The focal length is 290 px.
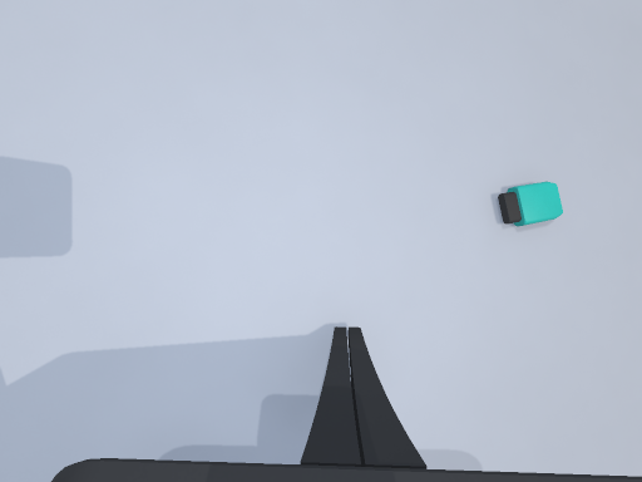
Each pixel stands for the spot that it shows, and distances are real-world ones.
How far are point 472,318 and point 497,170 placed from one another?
0.088 meters

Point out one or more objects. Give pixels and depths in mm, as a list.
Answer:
- plug (531, 203): 166 mm

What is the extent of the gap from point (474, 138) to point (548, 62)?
0.084m

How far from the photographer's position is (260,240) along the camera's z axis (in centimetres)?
13.7

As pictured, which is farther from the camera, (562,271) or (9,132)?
(562,271)

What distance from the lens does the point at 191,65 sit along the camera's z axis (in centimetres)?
13.6

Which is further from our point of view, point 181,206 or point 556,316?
point 556,316

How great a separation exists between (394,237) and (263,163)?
0.250 feet

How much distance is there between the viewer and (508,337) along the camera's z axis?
0.165 metres

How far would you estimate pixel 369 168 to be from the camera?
0.153m

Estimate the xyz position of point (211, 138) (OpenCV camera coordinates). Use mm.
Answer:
(-51, -48, 135)

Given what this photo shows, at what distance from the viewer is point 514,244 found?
171 mm

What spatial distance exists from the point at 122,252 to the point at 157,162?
42 millimetres

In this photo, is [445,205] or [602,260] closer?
[445,205]

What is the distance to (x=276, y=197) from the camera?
140 mm

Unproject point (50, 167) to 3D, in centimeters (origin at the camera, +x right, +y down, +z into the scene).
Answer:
(-11.1, -3.0, 11.9)

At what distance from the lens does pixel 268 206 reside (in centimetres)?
13.9

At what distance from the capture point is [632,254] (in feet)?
0.635
